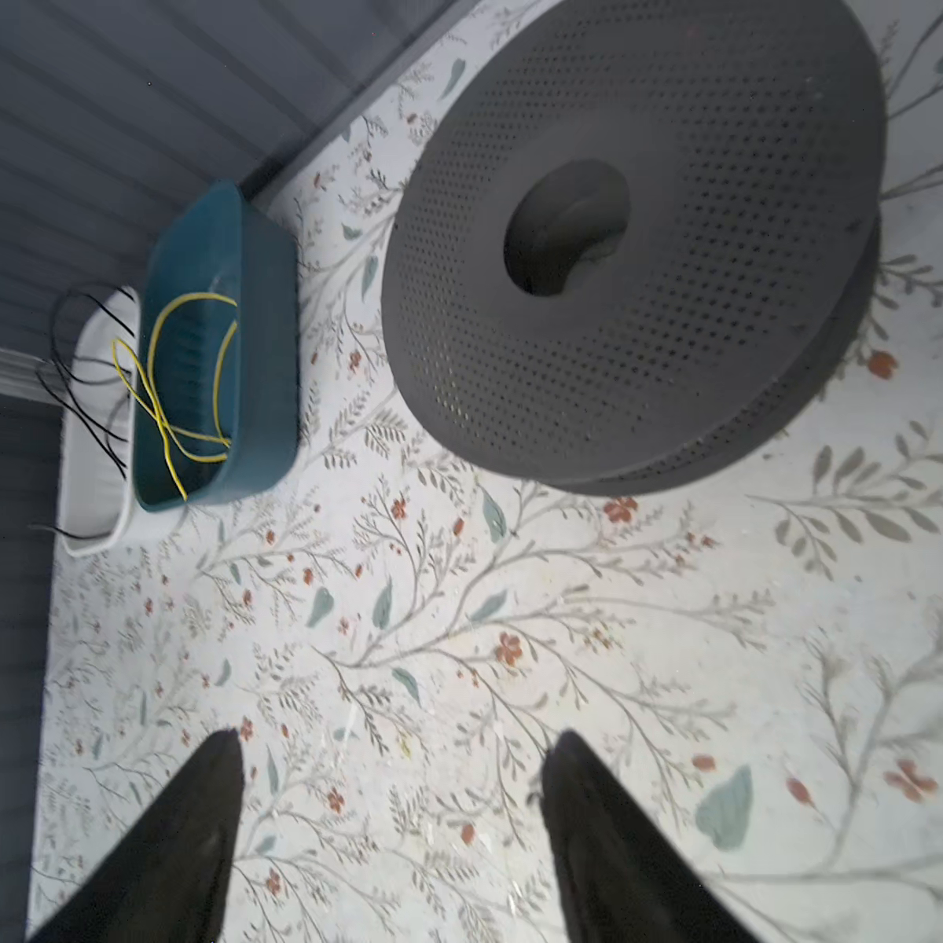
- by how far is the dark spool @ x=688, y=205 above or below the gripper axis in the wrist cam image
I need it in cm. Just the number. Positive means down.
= -7.9
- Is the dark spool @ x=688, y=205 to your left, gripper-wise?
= No
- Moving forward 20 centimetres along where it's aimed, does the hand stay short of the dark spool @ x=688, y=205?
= No
